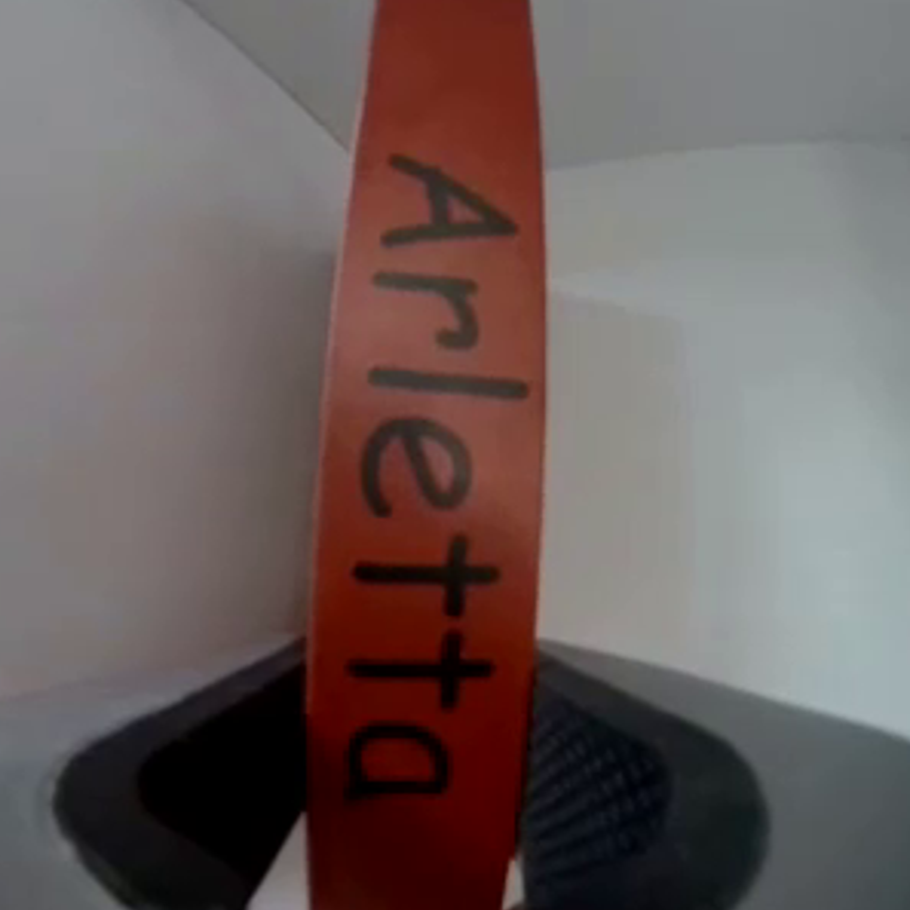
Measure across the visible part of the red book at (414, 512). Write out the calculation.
True size ≈ 4.0 cm
Edge pixels: (317, 508), (540, 519)
Size in pixels = √((540 − 317)² + (519 − 508)²) = 223 px
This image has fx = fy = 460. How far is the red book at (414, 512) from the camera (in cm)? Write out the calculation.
Distance = focal length × true size / size in pixels = 460 × 4.0 / 223 = 8.3 cm
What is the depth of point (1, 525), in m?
0.087
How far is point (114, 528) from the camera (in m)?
0.115
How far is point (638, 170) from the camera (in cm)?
19.9
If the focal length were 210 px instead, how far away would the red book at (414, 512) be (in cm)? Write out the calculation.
Distance = focal length × true size / size in pixels = 210 × 4.0 / 223 = 3.8 cm
